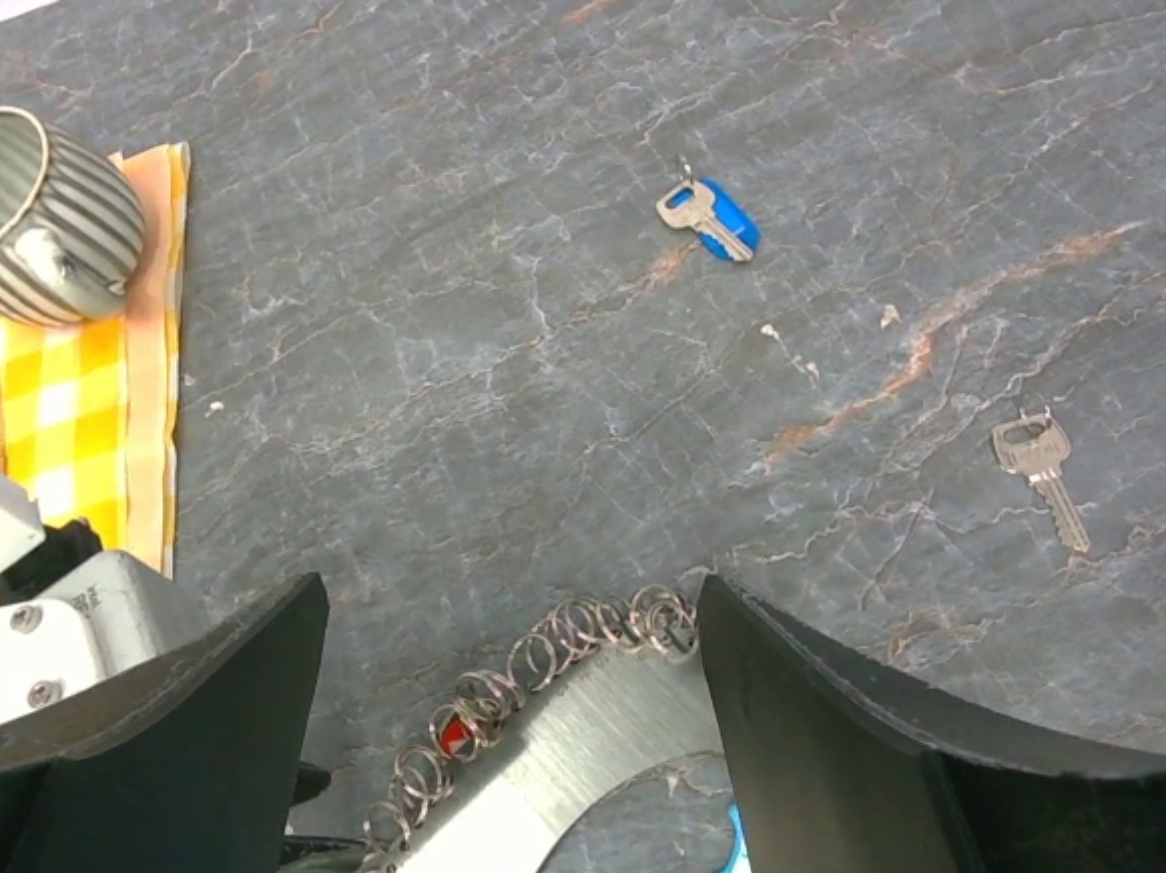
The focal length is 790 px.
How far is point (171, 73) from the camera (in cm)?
48.5
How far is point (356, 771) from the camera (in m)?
0.315
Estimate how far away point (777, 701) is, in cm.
10.6
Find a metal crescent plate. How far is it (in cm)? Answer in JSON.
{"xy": [625, 713], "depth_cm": 29.7}
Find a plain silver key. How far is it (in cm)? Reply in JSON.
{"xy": [1030, 446], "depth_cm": 29.0}
